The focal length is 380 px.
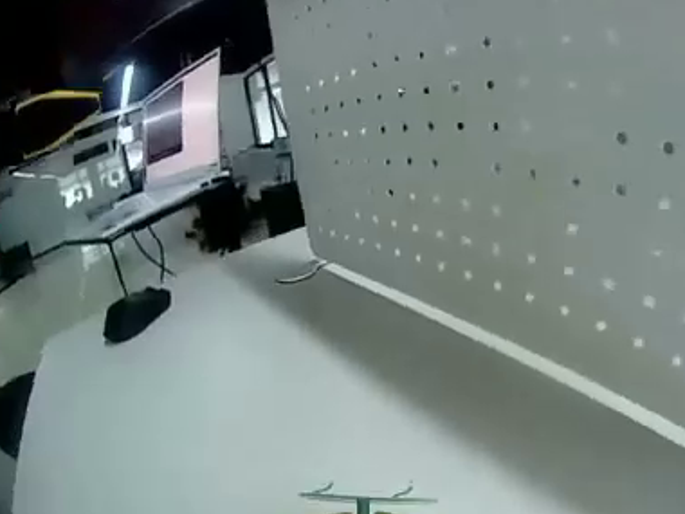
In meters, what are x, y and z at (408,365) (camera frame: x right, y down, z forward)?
(0.046, 0.074, 0.252)

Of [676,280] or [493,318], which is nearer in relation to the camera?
[676,280]

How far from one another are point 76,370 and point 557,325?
1.460 feet

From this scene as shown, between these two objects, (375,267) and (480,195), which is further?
(375,267)

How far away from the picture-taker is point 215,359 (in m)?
0.30

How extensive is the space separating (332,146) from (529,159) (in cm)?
20.2

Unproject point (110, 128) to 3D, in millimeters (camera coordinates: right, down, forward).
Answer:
(-3440, -2110, 4794)

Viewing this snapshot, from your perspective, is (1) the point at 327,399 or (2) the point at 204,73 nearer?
(1) the point at 327,399

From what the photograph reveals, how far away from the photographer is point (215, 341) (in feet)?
1.09

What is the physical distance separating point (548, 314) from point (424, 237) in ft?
0.36

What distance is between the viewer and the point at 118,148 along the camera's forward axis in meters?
4.88

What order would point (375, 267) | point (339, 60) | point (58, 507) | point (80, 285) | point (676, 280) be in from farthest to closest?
point (80, 285), point (375, 267), point (339, 60), point (58, 507), point (676, 280)

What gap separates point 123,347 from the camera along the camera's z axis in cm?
35.7

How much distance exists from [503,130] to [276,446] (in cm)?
22.5

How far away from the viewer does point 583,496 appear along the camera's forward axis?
127 millimetres

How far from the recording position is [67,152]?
4.30 m

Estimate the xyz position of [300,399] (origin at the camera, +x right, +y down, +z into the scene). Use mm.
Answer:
(-29, 93, 238)

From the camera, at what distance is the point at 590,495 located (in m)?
0.13

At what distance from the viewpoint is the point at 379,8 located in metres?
0.24

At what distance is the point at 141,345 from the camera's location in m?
0.35

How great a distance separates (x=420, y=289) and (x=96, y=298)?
333.0cm

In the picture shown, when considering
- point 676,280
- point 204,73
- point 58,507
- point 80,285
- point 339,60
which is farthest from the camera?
point 80,285

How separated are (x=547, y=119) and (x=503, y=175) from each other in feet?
0.15
